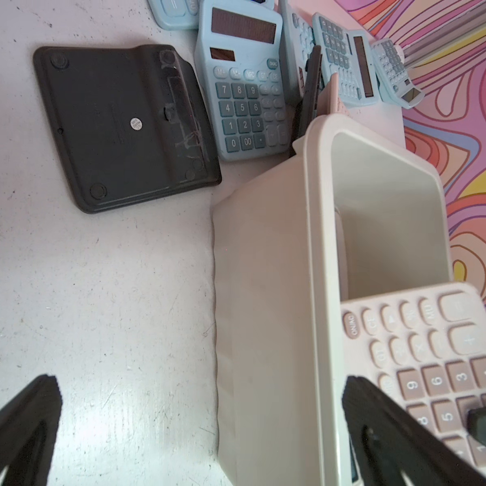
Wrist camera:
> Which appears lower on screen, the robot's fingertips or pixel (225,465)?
Pixel (225,465).
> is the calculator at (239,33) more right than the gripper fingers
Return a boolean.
True
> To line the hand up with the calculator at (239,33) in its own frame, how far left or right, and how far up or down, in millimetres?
Right by 26 mm, then up by 141 mm.
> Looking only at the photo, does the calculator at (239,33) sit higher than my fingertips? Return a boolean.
True.
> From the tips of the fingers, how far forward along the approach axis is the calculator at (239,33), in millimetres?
288 mm.
